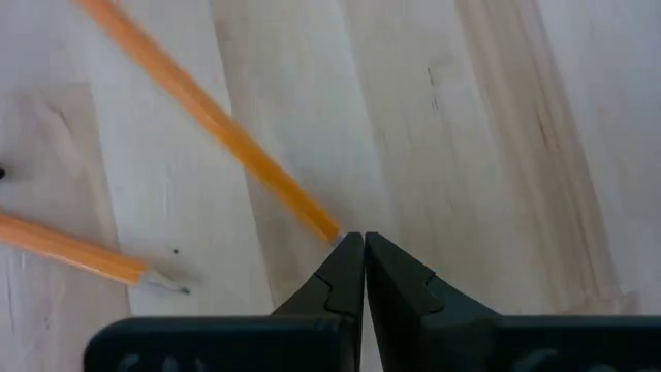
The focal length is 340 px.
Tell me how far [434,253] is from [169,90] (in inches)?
4.37

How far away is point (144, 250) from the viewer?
0.110 meters

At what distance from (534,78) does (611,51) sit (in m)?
0.041

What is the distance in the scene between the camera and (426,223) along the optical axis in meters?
0.124

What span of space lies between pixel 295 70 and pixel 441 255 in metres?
0.087

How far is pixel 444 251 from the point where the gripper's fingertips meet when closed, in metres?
0.034

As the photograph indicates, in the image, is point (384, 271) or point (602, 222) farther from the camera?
point (602, 222)

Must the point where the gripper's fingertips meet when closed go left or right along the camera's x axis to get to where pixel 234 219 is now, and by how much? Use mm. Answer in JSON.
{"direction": "left", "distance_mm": 44}

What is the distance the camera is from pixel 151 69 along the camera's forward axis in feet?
0.381

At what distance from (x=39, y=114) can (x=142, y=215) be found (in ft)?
0.159

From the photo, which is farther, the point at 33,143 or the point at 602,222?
the point at 602,222

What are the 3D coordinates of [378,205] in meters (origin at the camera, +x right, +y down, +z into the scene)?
(0.016, 0.005, 0.122)

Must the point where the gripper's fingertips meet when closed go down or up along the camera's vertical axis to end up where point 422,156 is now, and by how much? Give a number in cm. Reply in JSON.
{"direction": "up", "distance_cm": 3.2}

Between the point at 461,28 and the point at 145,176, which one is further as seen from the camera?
the point at 461,28

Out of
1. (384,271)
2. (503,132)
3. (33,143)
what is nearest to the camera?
(384,271)

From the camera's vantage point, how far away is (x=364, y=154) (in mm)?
124

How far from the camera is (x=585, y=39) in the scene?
0.142m

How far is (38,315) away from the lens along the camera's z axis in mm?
104

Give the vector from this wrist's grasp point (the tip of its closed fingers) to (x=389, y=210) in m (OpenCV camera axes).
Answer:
(0.011, -0.012, 0.013)

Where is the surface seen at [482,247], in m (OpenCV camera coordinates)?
(0.056, 0.021, 0.126)

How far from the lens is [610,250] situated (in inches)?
5.21

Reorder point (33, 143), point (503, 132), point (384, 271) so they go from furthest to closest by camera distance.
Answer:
point (503, 132)
point (33, 143)
point (384, 271)

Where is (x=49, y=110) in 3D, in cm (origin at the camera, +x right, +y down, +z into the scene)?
(-9.6, -2.8, 11.2)

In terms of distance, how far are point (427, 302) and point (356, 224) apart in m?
0.059

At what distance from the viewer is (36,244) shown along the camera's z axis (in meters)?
0.105

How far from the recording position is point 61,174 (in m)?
0.110

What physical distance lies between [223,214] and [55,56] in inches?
3.13
